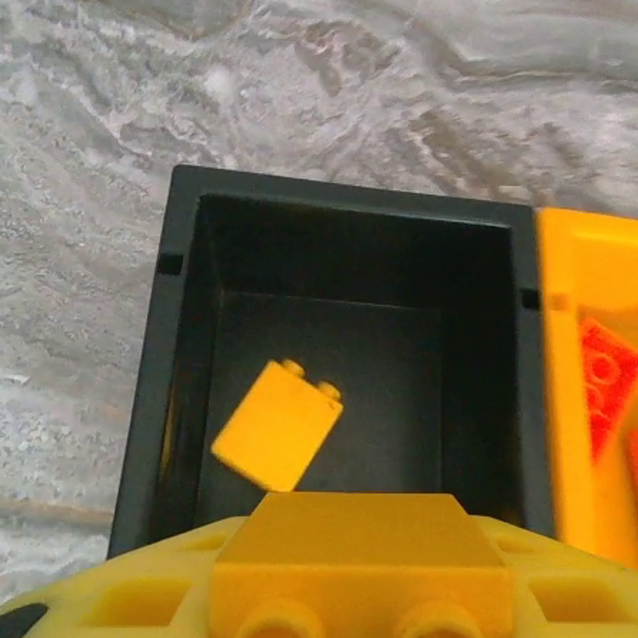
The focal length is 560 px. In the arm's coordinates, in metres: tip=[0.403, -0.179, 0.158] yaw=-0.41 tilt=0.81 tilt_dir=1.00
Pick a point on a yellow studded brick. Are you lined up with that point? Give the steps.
Yellow studded brick: at (365, 532)
Where the gripper would land if lowered straight down: (358, 551)
Error right in the image ~ -0.005 m
Error up in the image ~ 0.001 m
Image right, in the arm's axes = (cos(yaw), sin(yaw)) = (cos(-0.41), sin(-0.41)) = (0.917, -0.399)
Image up, in the arm's axes = (-sin(yaw), cos(yaw)) = (0.399, 0.917)
Move = error right * image right + error up * image up = -0.005 * (0.917, -0.399) + 0.001 * (0.399, 0.917) = (-0.004, 0.003) m
Goal = tip + move = (0.403, -0.179) + (-0.004, 0.003) = (0.399, -0.176) m
Distance to move = sqrt((-0.004)**2 + 0.003**2) = 0.005 m
Lined up (within 0.02 m)? 0.005 < 0.02, so yes
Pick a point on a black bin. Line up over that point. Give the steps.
Black bin: at (344, 199)
Where the gripper would land if lowered straight down: (358, 551)
Error right in the image ~ 0.005 m (measured in the arm's xy plane; from this camera angle, the point appears left of the landing spot)
Error up in the image ~ 0.105 m
Image right, in the arm's axes = (cos(yaw), sin(yaw)) = (cos(-0.41), sin(-0.41)) = (0.917, -0.399)
Image up, in the arm's axes = (-sin(yaw), cos(yaw)) = (0.399, 0.917)
Move = error right * image right + error up * image up = 0.005 * (0.917, -0.399) + 0.105 * (0.399, 0.917) = (0.046, 0.094) m
Goal = tip + move = (0.403, -0.179) + (0.046, 0.094) = (0.449, -0.085) m
Distance to move = sqrt(0.046**2 + 0.094**2) = 0.105 m
Already lined up (within 0.02 m)? 0.105 >= 0.02, so no
